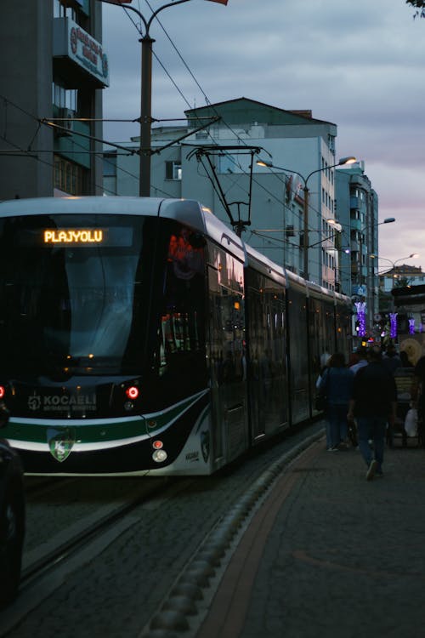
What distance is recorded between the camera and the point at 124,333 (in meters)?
12.3

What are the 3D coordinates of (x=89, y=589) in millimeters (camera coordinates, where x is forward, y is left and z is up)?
(7527, 760, -1670)

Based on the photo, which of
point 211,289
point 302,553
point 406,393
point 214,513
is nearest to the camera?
point 302,553

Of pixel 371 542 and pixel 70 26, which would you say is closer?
pixel 371 542

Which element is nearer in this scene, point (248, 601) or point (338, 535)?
point (248, 601)

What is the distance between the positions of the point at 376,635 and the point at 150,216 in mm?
7319

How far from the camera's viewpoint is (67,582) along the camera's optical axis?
7762 mm

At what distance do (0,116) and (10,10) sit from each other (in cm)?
379

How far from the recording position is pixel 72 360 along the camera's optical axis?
484 inches

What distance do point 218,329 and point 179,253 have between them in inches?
67.7

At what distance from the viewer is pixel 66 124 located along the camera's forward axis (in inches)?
1754

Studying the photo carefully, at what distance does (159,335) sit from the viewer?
12445 millimetres

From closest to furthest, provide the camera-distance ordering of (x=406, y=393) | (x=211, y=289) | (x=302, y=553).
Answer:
(x=302, y=553)
(x=211, y=289)
(x=406, y=393)

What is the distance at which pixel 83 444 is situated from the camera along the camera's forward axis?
1212cm

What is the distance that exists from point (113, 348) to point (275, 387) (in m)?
8.70

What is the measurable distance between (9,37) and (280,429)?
25112 mm

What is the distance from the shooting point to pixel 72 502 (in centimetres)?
1227

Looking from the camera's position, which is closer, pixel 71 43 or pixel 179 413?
pixel 179 413

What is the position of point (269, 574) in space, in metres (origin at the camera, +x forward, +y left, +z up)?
(7.95, -0.37, -1.67)

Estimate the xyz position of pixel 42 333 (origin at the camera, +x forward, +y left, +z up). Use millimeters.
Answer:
(12406, 1738, -152)

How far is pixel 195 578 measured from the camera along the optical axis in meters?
7.42

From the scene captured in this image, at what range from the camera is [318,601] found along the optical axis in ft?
23.2

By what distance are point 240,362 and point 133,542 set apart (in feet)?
22.4
